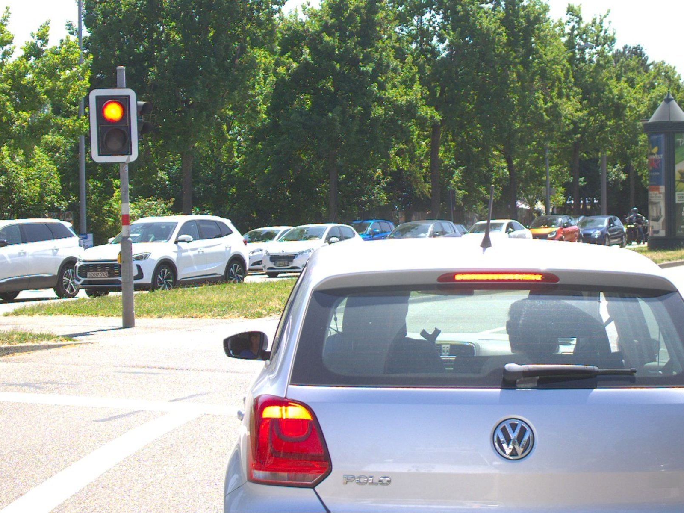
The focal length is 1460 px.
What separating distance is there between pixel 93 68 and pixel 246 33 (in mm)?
9115

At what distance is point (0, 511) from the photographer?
7.73 meters

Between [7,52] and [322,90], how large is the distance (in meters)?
20.0

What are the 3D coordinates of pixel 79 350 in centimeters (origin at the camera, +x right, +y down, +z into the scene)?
(-300, 107, 1669)

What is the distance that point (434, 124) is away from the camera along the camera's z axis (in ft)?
186

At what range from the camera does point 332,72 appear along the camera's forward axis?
180 feet

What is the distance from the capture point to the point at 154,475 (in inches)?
351

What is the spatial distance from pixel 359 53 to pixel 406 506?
50127mm

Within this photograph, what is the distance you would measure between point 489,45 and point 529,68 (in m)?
4.68

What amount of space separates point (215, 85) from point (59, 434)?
34.3 m

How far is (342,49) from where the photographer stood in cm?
5266

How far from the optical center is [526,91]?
2353 inches

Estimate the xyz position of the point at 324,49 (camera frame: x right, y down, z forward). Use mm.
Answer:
(-632, -7577, 53930)

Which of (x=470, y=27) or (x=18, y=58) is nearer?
(x=18, y=58)

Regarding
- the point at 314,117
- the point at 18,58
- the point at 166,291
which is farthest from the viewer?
the point at 314,117

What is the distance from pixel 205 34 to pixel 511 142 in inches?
1101

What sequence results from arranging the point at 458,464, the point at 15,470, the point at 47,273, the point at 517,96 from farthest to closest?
the point at 517,96
the point at 47,273
the point at 15,470
the point at 458,464

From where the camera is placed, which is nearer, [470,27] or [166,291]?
[166,291]

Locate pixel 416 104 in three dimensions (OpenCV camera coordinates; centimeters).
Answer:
(281, -567, 5502)

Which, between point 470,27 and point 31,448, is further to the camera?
point 470,27

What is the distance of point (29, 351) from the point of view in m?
16.3

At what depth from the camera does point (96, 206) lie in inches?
1665

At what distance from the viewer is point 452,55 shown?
213 ft
